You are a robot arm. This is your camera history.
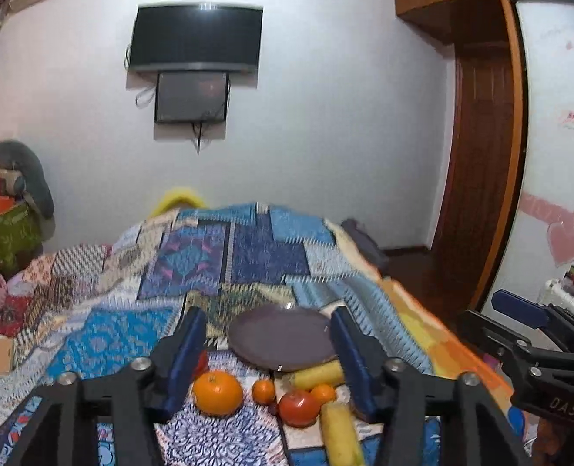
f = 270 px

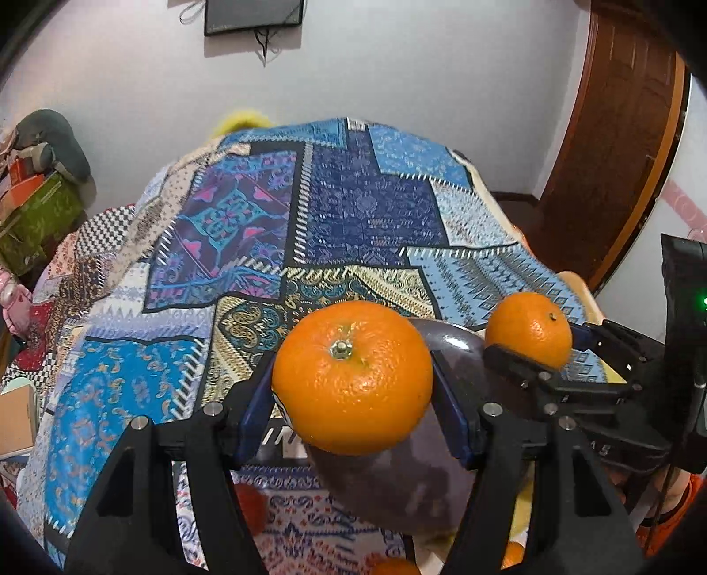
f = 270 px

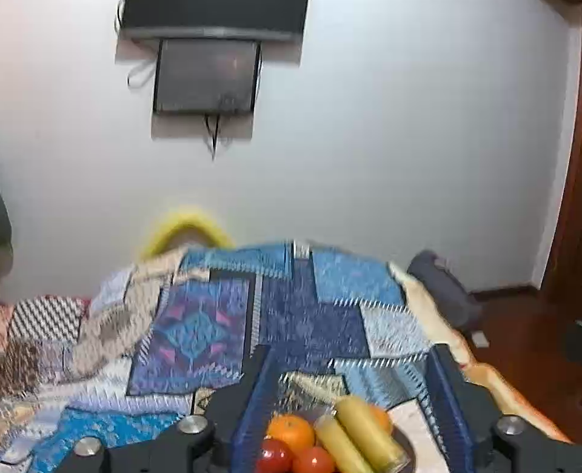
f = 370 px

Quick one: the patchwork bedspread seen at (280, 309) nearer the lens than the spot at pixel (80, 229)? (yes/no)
Yes
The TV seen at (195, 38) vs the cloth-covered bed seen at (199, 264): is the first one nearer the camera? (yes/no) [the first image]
No
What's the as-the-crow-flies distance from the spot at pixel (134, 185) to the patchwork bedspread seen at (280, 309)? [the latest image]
It's about 102.1 cm.
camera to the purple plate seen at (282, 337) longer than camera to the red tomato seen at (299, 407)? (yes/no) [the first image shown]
Yes
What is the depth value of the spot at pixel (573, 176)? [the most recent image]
178.3 cm, roughly.
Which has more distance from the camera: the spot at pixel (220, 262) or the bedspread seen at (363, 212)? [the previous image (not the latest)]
The farther one is the bedspread seen at (363, 212).
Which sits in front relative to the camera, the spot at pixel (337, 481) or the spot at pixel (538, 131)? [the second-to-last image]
It looks like the spot at pixel (337, 481) is nearer.
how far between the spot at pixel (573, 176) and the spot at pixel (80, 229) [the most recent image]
Looks like 265.5 cm.
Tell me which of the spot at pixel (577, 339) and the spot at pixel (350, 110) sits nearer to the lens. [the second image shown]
Looks like the spot at pixel (577, 339).
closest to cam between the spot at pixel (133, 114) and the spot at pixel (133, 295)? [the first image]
Looks like the spot at pixel (133, 295).
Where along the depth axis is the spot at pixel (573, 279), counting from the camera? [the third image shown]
178.1 cm or so.
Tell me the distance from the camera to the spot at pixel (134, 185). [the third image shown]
Maybe 143.1 cm.
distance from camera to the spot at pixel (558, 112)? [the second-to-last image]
126.9 cm.
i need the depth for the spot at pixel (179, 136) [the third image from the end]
That's 135.4 cm.
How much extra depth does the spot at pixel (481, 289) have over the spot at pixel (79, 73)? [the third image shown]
Looks like 82.4 cm.
